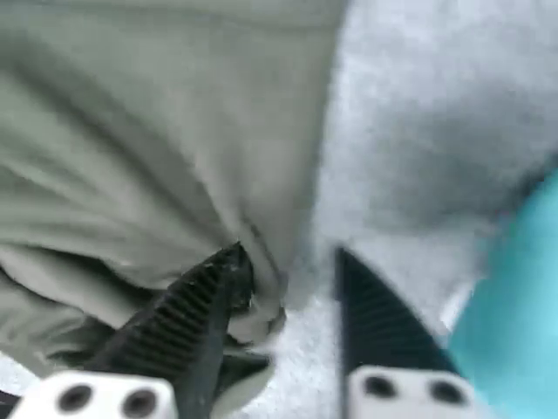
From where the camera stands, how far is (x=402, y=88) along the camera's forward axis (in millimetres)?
102

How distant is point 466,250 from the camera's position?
0.14 metres

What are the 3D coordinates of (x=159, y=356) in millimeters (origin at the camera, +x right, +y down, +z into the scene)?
(-25, 33, 86)

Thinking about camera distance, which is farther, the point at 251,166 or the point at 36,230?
the point at 36,230

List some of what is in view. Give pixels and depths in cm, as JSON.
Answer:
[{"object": "teal shirt", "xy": [514, 296], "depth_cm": 9.6}]

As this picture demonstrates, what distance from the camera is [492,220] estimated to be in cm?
12.6

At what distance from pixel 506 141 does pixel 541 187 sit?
0.69 inches

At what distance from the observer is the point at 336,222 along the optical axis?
0.439 feet

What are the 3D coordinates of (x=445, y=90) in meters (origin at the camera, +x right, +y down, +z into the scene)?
(0.044, -0.029, 0.101)

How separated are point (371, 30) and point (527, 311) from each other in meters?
0.07

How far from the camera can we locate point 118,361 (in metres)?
0.08

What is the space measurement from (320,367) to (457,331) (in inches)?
3.86

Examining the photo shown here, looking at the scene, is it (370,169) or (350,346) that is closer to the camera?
(350,346)

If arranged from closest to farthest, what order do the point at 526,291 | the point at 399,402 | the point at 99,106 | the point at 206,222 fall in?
the point at 399,402 → the point at 526,291 → the point at 99,106 → the point at 206,222

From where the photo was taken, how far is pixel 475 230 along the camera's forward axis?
12.9 cm

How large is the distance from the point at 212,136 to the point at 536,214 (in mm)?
86

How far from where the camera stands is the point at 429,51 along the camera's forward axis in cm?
9.6

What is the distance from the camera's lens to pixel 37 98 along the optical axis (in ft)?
0.37
